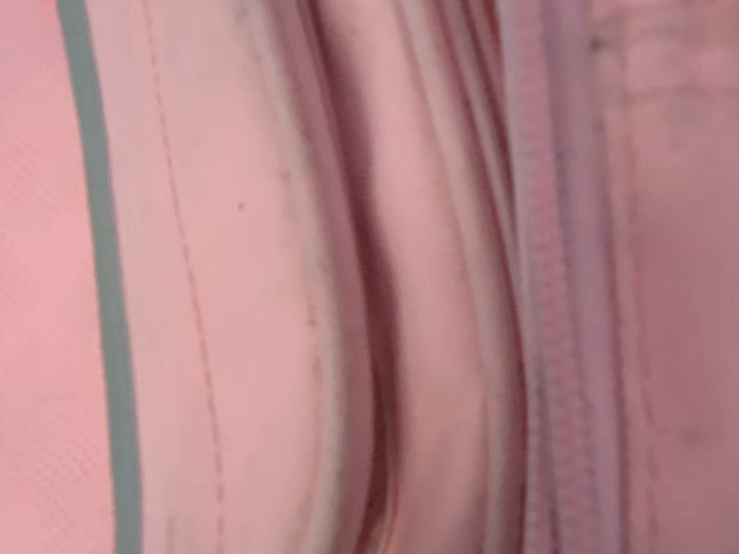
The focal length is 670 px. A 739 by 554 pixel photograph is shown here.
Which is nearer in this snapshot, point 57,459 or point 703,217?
point 703,217

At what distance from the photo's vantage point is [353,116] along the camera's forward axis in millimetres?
94

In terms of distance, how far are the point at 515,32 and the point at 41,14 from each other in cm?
11.7

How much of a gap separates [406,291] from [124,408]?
2.25 inches

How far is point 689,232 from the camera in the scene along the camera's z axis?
6.4 centimetres

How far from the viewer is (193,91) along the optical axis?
0.359 feet

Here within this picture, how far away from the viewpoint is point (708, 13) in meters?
0.063

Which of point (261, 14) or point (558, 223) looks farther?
point (261, 14)

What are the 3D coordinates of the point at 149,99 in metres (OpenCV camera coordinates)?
(-0.034, -0.026, 0.117)

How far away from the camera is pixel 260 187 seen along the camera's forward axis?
0.099 m

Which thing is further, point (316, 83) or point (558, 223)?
point (316, 83)

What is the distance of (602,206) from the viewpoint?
0.212 ft

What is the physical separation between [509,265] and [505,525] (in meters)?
0.031

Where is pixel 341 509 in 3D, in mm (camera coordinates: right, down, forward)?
(-3, 30, 91)

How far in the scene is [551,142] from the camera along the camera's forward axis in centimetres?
6.6

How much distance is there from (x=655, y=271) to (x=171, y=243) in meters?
0.077

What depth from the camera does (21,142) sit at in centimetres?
15.1
